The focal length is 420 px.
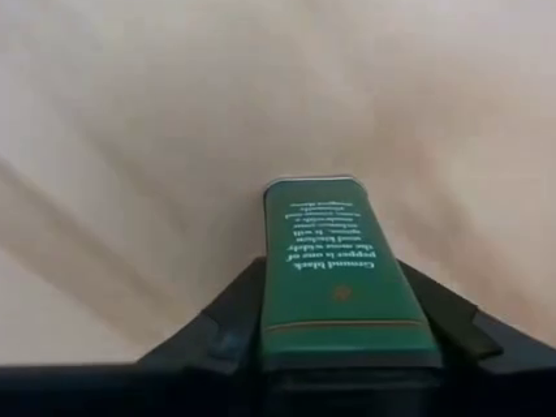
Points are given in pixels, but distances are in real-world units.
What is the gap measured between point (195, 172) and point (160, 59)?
0.126 feet

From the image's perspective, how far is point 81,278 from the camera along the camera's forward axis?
16.4cm

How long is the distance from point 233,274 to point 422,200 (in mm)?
76

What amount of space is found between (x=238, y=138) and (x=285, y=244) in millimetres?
59

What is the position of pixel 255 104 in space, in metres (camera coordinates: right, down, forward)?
(-0.007, -0.034, 0.138)

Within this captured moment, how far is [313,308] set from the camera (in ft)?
0.237

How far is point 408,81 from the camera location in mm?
135

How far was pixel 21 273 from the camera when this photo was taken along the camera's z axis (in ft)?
0.535

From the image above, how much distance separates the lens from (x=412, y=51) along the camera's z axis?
0.429 ft

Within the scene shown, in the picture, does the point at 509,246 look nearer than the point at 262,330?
No

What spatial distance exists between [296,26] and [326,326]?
0.317 feet

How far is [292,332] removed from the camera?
0.067 m

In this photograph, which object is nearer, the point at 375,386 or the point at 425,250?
the point at 375,386

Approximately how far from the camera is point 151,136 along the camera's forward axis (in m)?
0.142

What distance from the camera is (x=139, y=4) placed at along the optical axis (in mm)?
126

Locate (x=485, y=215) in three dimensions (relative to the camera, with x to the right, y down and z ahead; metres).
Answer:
(0.075, 0.003, 0.151)

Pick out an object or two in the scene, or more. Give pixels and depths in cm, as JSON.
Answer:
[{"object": "green tin", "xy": [332, 276], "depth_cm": 8.1}]

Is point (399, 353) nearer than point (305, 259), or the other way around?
point (399, 353)
